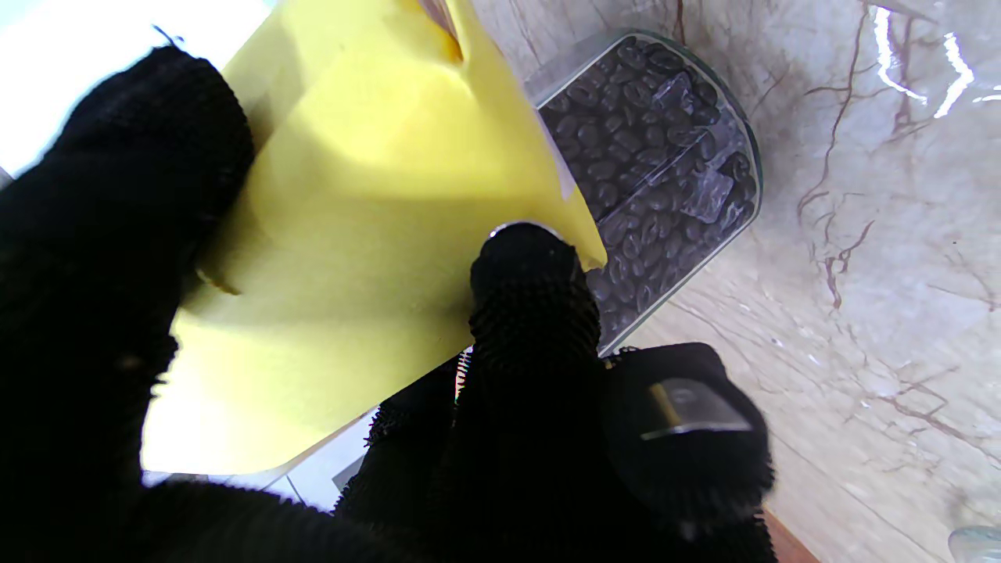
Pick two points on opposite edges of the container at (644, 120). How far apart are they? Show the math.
Real span ≈ 9.7 cm
Edge pixels: (616, 32), (687, 279)
Span in pixels = sqrt((687 - 616)^2 + (279 - 32)^2) = 257 px
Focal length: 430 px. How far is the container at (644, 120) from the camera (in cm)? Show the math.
Depth = focal length * real span / span in pixels = 430 * 9.7 / 257 = 16.2 cm
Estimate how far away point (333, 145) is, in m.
0.08
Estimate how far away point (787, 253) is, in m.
0.19
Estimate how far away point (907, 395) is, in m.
0.19
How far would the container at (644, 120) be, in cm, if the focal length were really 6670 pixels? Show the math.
Depth = focal length * real span / span in pixels = 6670 * 9.7 / 257 = 251.7 cm
